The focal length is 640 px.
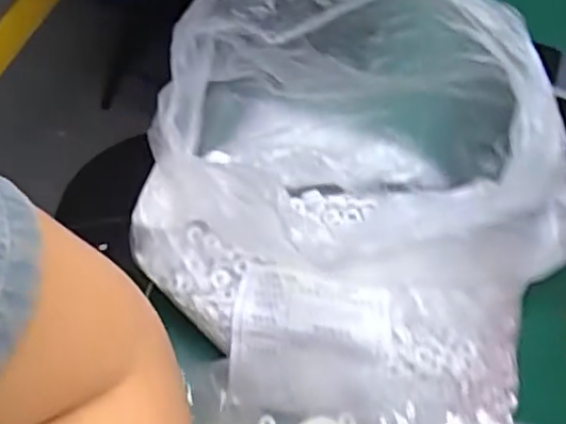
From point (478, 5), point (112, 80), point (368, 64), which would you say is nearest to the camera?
point (478, 5)

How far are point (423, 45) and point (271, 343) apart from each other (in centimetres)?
16.6

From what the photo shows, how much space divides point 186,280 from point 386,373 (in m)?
0.11

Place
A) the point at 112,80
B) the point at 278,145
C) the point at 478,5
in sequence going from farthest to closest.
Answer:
the point at 112,80
the point at 278,145
the point at 478,5

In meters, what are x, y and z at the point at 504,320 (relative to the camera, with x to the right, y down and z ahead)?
(0.115, 0.056, 0.371)

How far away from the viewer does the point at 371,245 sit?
0.27 meters

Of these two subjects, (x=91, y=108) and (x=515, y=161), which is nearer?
(x=515, y=161)

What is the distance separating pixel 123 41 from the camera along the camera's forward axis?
4.310ft

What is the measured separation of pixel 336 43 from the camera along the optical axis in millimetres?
315

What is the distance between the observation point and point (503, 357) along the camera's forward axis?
368 mm

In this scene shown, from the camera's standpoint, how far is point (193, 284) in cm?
35.3

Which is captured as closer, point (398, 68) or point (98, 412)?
point (98, 412)

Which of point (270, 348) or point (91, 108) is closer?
point (270, 348)

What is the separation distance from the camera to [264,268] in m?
0.35

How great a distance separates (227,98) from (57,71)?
112.4cm

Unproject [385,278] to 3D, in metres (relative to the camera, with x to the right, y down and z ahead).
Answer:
(0.045, 0.029, 0.308)

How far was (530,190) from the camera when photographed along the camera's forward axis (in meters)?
0.26

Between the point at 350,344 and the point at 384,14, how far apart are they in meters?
0.16

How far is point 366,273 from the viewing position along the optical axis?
0.30 m

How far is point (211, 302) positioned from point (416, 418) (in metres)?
0.12

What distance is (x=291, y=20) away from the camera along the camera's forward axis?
0.30 m

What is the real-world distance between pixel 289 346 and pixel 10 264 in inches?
5.95

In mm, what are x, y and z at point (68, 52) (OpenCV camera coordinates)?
(-480, -357, 1363)
